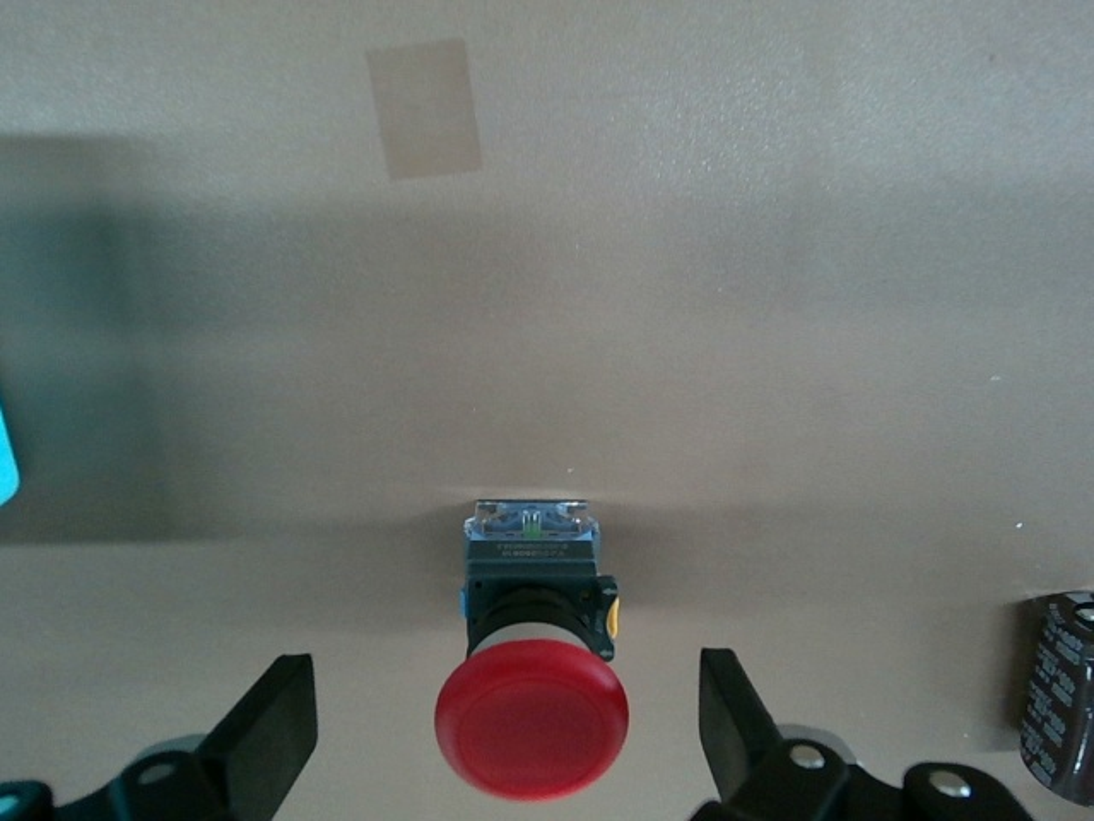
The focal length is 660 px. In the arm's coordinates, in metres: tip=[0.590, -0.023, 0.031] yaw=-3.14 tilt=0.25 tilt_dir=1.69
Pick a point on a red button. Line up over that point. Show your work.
Red button: at (532, 724)
Where the gripper would land: (510, 668)
Error right in the picture ≈ 0.005 m
Error up in the picture ≈ 0.007 m (measured parallel to the ground, though from here the point appears below the landing spot)
Picture right, in the arm's axes = (cos(yaw), sin(yaw)) = (cos(-3.14), sin(-3.14)) = (-1.000, -0.002)
Picture up, in the arm's axes = (-sin(yaw), cos(yaw)) = (0.002, -1.000)
Move = error right × picture right + error up × picture up = 0.005 × (-1.000, -0.002) + 0.007 × (0.002, -1.000) = (-0.005, -0.007) m
Target = tip + move = (0.590, -0.023) + (-0.005, -0.007) = (0.585, -0.030) m
Length of the move = √((-0.005)² + (-0.007)²) = 0.009 m
Lined up before moving (within 0.02 m)? 0.009 < 0.02, so yes
